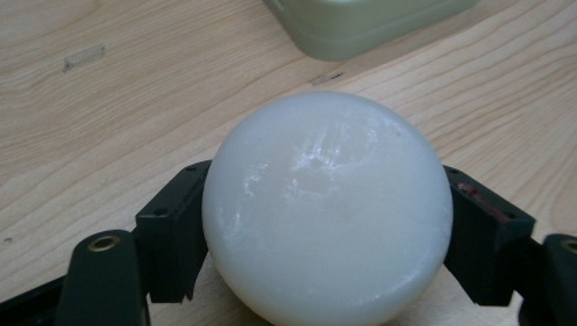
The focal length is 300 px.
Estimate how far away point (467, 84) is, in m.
0.148
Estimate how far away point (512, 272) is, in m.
0.068
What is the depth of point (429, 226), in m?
0.069
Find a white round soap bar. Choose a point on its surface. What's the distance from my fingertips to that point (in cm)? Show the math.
Where the fingertips would meet: pixel (313, 182), depth ≈ 11.4 cm
White round soap bar: pixel (327, 207), depth ≈ 6.9 cm
Forward = object depth − fingertip depth = 6.9 − 11.4 = -4.5 cm
Right of the fingertips ≈ -0.1 cm
Down from the fingertips ≈ 0.3 cm
Total distance = √(forward² + right² + down²) = √((-4.5)² + (-0.1)² + 0.3²) = 4.5 cm
